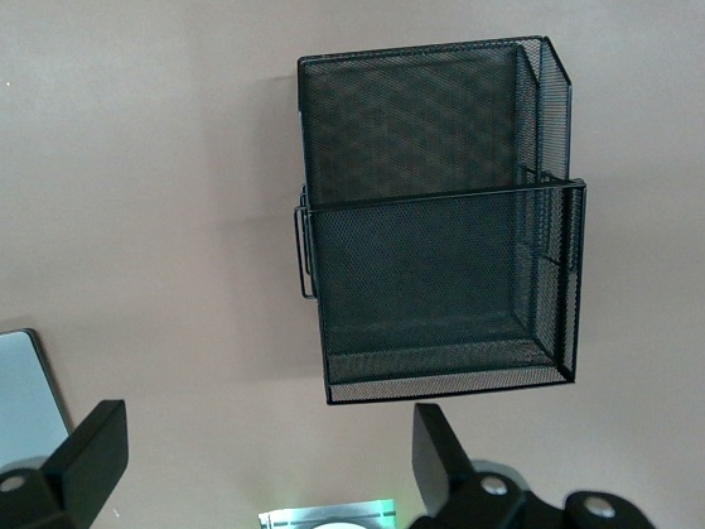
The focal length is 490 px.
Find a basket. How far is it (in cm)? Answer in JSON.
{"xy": [439, 211], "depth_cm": 58.2}
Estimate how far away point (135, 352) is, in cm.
63.6
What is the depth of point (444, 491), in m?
0.12
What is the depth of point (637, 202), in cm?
58.3
